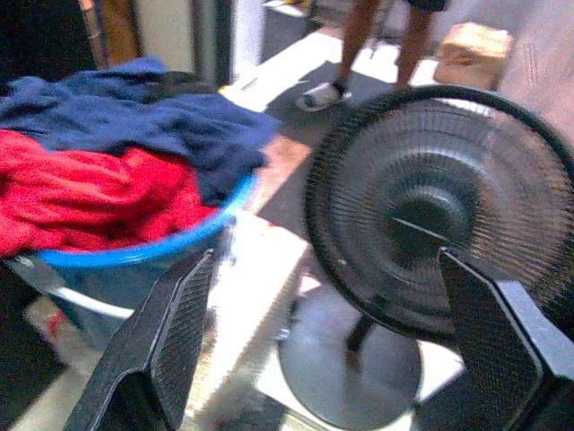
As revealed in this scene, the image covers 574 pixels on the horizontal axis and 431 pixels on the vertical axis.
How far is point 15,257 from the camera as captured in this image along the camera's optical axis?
26.9cm

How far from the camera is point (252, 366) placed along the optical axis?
2.052 feet

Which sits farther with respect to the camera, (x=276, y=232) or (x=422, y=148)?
(x=276, y=232)

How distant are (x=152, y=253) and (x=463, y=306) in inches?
10.17

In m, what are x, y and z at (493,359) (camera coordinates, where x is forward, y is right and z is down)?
(0.080, 0.046, 0.033)

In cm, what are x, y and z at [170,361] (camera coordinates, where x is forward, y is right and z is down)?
(7.4, -2.4, 3.1)

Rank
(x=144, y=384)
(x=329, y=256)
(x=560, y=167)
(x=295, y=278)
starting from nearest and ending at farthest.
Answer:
(x=144, y=384), (x=560, y=167), (x=329, y=256), (x=295, y=278)

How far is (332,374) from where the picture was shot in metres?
0.737

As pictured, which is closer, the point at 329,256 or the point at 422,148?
the point at 422,148

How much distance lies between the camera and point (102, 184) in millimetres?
311

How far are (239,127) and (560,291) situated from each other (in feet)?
1.308

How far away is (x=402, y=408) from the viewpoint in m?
0.720

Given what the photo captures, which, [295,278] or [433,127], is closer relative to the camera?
[433,127]

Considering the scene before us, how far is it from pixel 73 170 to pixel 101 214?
0.043 m

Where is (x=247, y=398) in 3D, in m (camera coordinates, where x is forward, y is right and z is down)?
(0.680, -0.079, 0.353)

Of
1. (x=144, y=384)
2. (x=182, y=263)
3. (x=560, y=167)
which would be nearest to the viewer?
(x=144, y=384)

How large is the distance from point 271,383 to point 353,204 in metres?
0.450

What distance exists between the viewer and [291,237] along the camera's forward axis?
71.5 cm

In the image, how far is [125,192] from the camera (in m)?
0.321

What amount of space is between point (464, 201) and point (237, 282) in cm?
38.0

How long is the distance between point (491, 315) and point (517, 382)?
15 mm

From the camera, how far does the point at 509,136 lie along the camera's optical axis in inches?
14.29

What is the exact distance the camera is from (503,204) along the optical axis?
389 millimetres
